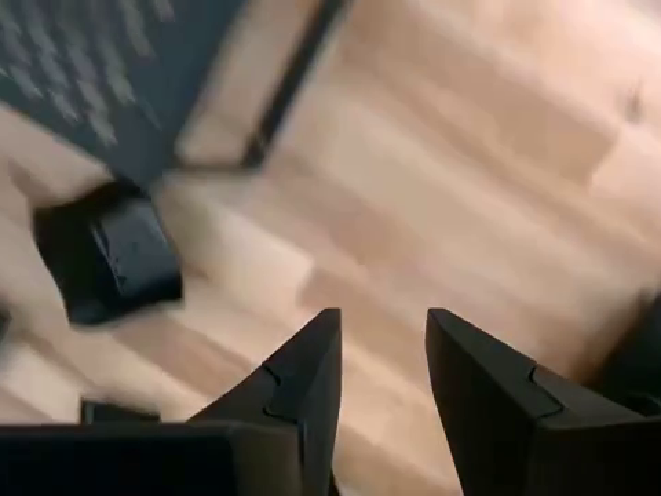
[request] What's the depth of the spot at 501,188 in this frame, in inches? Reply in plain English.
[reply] The spot at 501,188 lies at roughly 10.7 in from the camera.
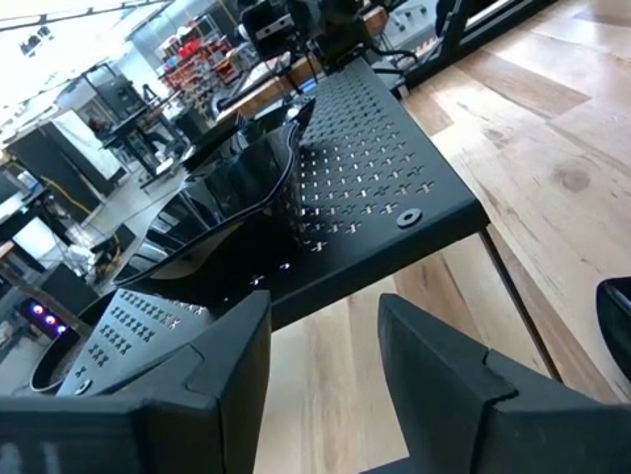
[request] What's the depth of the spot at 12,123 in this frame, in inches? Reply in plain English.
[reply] The spot at 12,123 lies at roughly 170.8 in from the camera.
